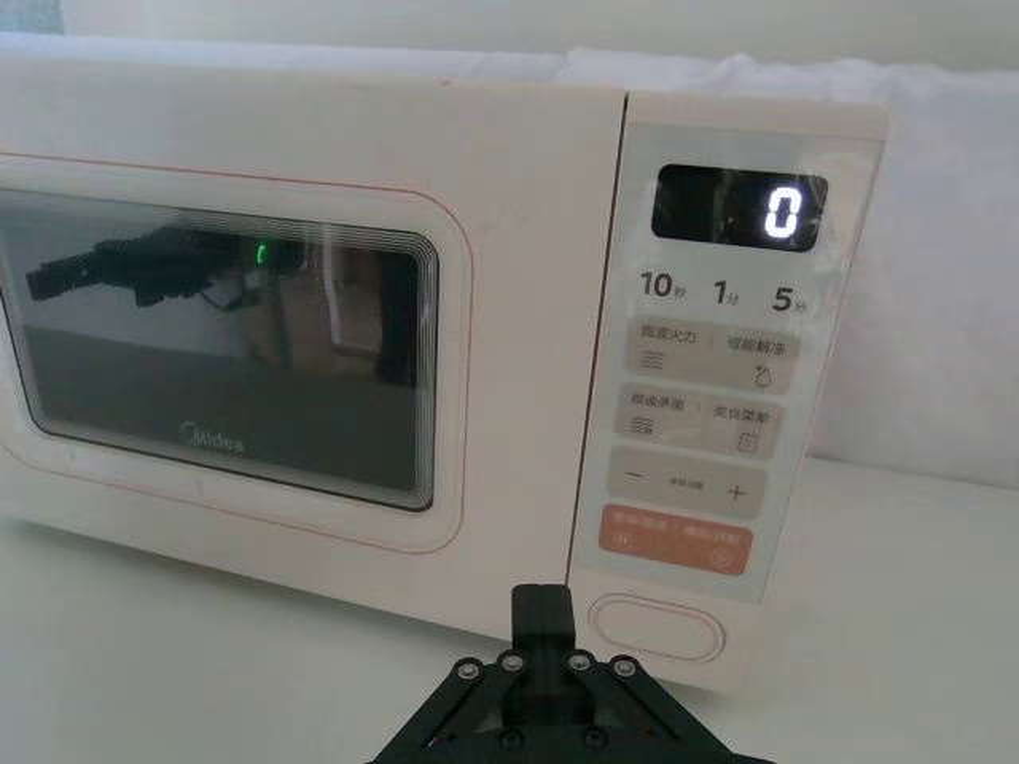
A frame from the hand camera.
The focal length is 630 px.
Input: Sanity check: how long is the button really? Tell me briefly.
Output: From one end to the other, the button is roughly 2.2 inches.
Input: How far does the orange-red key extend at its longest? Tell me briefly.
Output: The physical length of the orange-red key comes to roughly 2.3 inches.
